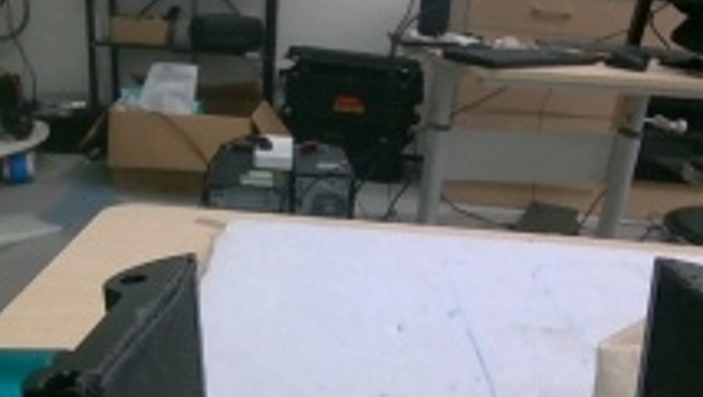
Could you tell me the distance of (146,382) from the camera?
0.080 metres

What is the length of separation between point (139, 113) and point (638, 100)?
5.301ft

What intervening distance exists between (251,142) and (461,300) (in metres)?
1.437

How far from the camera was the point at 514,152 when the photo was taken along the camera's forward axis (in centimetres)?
199.0

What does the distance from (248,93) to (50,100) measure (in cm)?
91.7

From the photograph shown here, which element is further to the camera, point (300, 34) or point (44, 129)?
point (300, 34)

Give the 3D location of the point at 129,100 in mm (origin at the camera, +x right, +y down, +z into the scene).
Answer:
(-806, -352, 2647)

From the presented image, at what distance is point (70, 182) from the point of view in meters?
2.625

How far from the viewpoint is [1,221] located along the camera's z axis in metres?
2.192

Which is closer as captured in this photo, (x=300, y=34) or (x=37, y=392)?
(x=37, y=392)

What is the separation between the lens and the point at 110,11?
3.166 m

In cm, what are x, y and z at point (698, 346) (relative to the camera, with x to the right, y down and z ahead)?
(4.5, 1.9, 9.0)

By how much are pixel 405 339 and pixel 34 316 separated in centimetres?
18.3

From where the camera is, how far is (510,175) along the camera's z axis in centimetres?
203.6

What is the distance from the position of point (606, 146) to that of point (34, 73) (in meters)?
2.334

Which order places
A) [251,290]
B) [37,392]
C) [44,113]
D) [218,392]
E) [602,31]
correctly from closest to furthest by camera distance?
[37,392] < [218,392] < [251,290] < [602,31] < [44,113]

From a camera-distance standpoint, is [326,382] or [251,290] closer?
[326,382]

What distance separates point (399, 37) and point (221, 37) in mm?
1261

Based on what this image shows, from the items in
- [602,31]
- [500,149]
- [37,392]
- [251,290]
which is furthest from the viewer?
[602,31]

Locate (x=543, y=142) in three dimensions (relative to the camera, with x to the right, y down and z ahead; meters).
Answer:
(0.536, -0.152, 2.010)

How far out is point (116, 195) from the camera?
2506mm

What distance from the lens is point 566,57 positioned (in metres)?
1.641

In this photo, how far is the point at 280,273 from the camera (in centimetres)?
38.1
